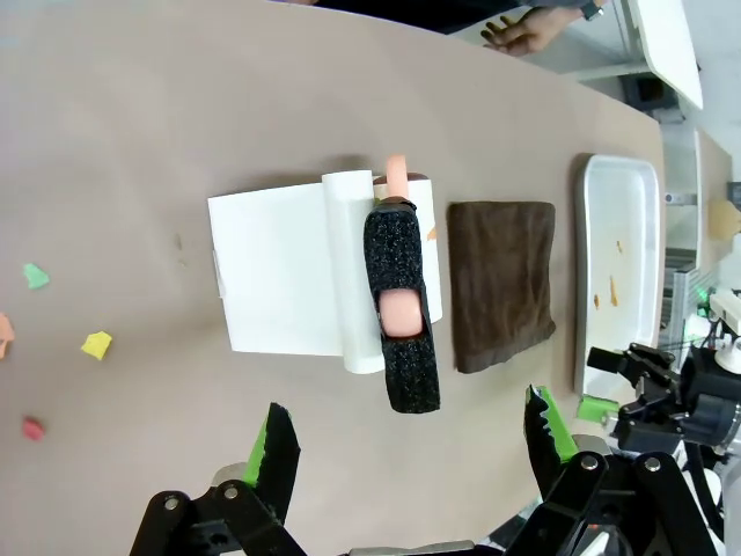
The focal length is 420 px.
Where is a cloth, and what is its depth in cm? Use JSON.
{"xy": [500, 242], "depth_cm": 40.1}
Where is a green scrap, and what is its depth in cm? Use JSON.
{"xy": [593, 408], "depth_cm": 32.0}
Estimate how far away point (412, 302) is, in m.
0.154
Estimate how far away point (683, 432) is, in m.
0.281
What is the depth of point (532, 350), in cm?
48.0
